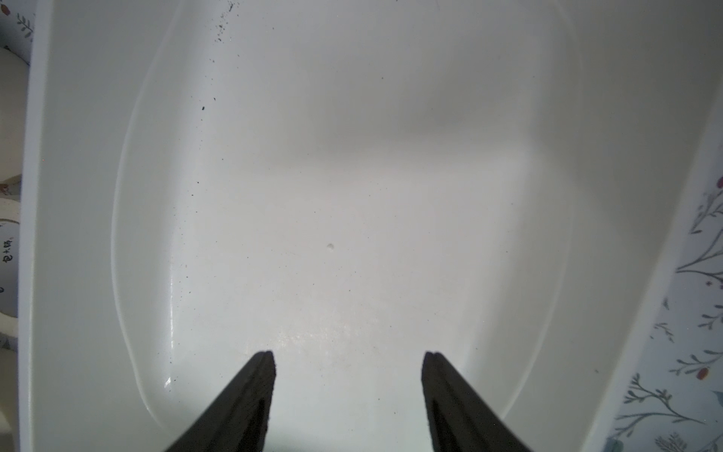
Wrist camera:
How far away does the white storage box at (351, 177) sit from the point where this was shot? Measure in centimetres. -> 21.4
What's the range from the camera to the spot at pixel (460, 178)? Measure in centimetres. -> 20.8
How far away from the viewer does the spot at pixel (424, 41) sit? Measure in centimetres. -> 19.9
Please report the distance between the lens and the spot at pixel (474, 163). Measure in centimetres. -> 20.6
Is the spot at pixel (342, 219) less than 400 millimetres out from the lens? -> Yes
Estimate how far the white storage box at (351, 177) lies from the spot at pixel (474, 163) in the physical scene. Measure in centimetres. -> 10.1
